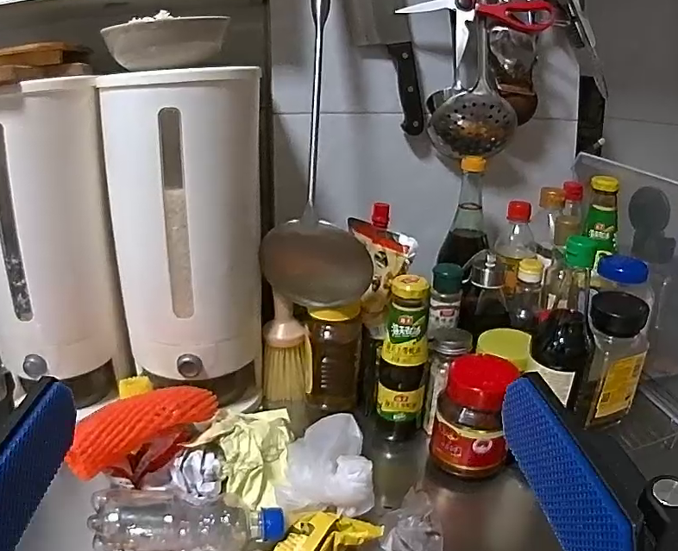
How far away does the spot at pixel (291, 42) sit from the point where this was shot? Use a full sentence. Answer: The spot at pixel (291, 42) appears at a camera distance of 0.590 m.
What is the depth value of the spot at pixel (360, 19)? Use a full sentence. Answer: The estimated depth of the spot at pixel (360, 19) from the camera is 0.585 m.
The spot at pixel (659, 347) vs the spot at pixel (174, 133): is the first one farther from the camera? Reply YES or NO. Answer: YES.
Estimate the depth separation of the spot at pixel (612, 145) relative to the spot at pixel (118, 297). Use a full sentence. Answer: Behind the spot at pixel (118, 297), at a greater camera distance, sits the spot at pixel (612, 145), by 0.251 m.
